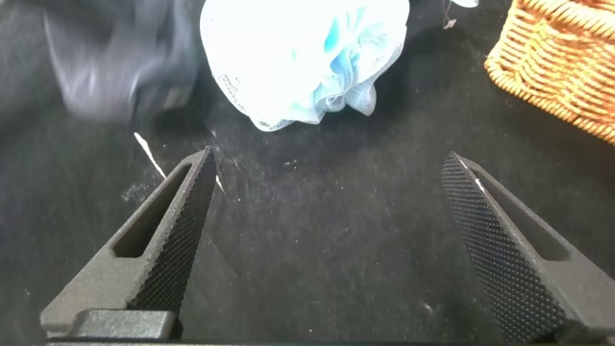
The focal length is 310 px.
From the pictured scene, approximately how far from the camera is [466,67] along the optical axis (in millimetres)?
222

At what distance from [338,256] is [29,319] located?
0.255 m

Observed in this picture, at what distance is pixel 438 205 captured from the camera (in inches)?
7.45

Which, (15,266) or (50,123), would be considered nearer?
(15,266)

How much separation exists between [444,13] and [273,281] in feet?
0.790

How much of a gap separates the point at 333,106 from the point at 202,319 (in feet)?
0.558

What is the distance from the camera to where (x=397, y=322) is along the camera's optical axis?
0.561ft

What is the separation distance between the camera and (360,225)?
0.198 metres

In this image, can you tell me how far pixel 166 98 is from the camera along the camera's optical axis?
0.887ft

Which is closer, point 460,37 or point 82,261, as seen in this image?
point 460,37

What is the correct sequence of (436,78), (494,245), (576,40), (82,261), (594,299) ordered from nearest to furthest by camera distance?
1. (594,299)
2. (494,245)
3. (576,40)
4. (436,78)
5. (82,261)

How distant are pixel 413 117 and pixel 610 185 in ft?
0.371

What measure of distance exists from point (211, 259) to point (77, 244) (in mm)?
135

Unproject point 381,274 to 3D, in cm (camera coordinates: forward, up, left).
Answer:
(18.3, -5.8, -4.5)

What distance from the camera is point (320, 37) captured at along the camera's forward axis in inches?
6.85

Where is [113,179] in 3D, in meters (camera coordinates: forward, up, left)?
(0.279, -0.003, 0.172)

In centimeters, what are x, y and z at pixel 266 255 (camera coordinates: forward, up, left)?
(20.9, -5.3, 2.6)

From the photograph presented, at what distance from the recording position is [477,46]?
226 mm

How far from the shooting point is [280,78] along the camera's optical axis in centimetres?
19.2

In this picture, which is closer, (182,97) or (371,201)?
(371,201)

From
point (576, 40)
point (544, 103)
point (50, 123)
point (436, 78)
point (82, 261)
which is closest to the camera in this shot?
point (576, 40)

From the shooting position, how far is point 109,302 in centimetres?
6.6

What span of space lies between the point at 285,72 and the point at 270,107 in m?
0.033
